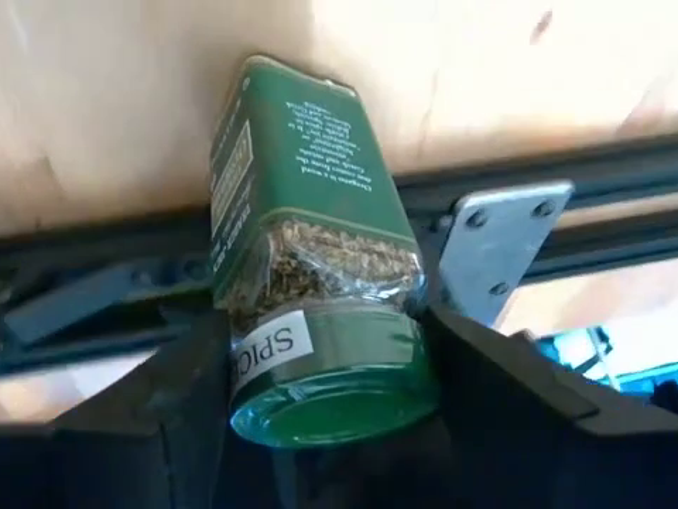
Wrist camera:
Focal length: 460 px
### What's the minimum gripper opening that fits around the small green-capped spice jar @ (x=332, y=381)?
0.038 meters

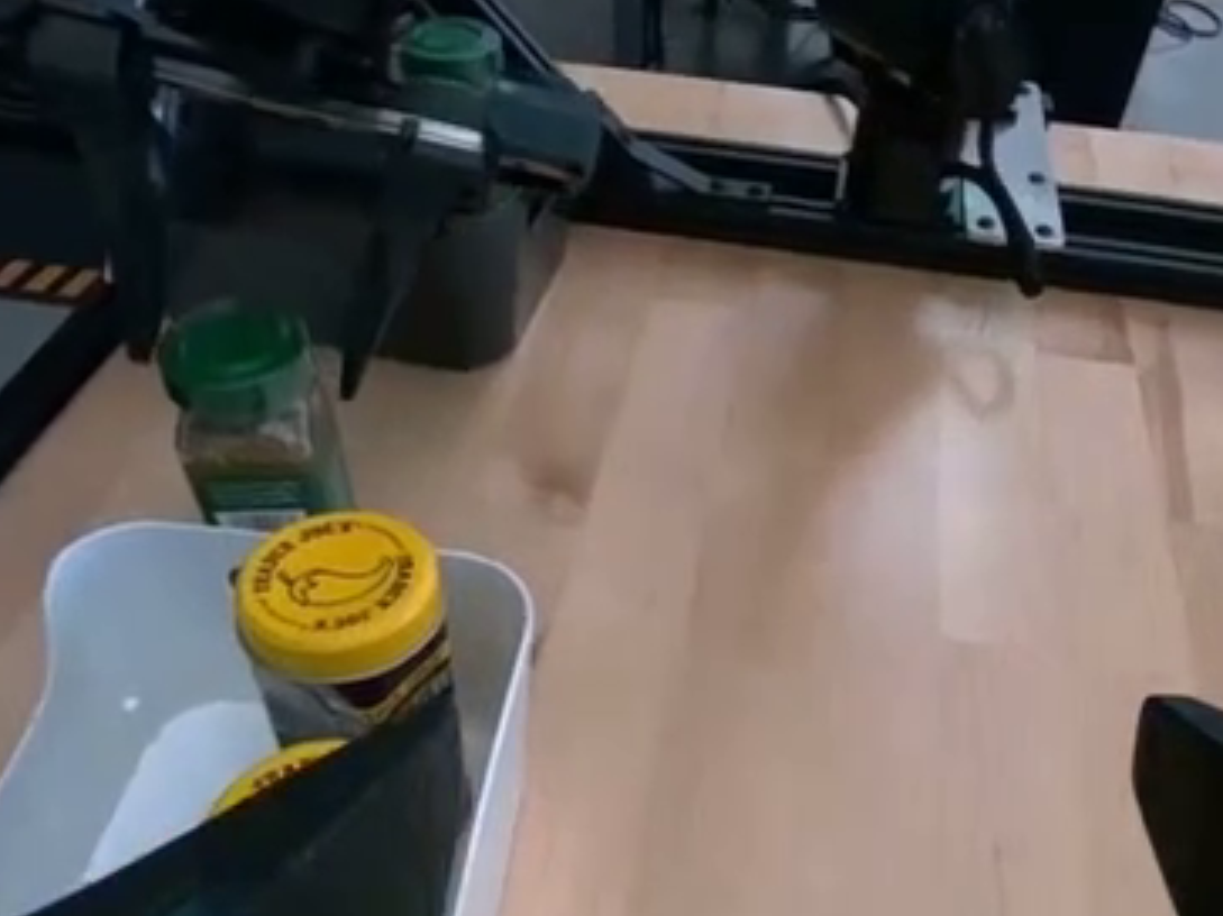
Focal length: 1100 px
### What's the minimum gripper opening that fits around the yellow cap @ (x=335, y=580)?
0.048 meters

